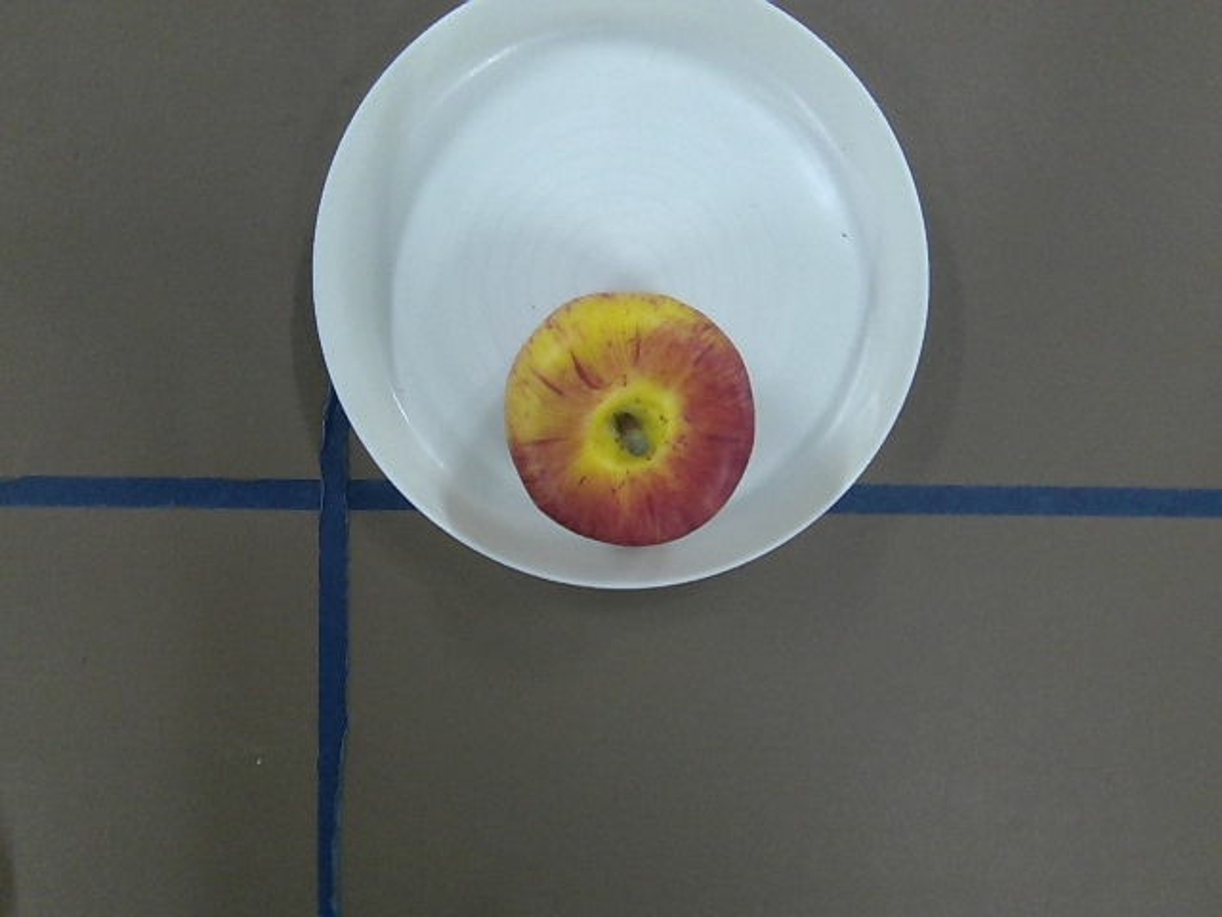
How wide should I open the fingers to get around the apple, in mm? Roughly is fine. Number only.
66

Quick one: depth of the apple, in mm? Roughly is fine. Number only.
230

